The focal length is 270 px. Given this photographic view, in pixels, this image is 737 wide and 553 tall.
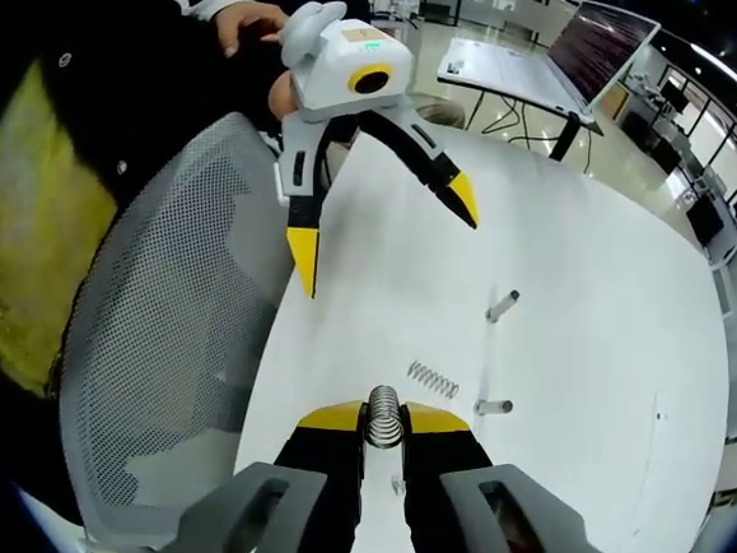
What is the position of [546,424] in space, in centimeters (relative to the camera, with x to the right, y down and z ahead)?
(19.4, 16.1, 21.4)

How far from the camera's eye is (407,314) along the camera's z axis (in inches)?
11.02

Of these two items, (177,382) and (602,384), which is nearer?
(177,382)

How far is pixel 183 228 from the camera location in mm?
208

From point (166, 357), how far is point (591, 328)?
0.493 m

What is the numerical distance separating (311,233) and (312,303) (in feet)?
0.422

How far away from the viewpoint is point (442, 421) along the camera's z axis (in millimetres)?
86

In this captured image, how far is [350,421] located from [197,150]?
256mm

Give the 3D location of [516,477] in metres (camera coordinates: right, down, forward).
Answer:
(0.037, 0.051, 0.047)

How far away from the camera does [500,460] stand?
0.202m

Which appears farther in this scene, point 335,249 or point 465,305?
point 335,249

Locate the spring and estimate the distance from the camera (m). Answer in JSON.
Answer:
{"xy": [385, 416], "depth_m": 0.102}

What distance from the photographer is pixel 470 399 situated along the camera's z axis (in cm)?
23.6

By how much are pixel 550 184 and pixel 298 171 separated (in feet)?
1.451

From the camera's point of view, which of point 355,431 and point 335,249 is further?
point 335,249

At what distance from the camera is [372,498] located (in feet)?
0.627

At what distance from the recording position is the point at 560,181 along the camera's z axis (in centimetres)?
39.3

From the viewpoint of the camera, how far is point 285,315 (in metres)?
0.281
